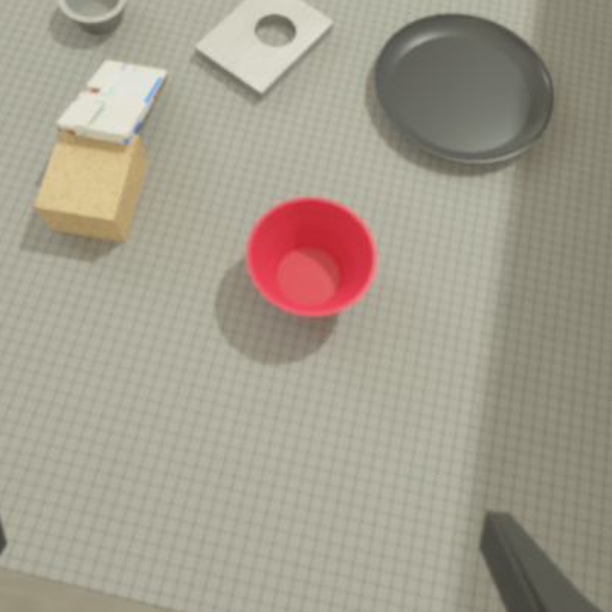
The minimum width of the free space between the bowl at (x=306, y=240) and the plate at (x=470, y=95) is 4 inches.
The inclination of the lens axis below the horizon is 68°.
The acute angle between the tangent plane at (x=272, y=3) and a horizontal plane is 0°.
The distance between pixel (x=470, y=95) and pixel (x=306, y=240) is 7 inches.
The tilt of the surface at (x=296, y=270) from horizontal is 0°.
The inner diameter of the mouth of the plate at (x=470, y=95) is 5 inches.
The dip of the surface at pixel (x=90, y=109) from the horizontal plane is 22°.
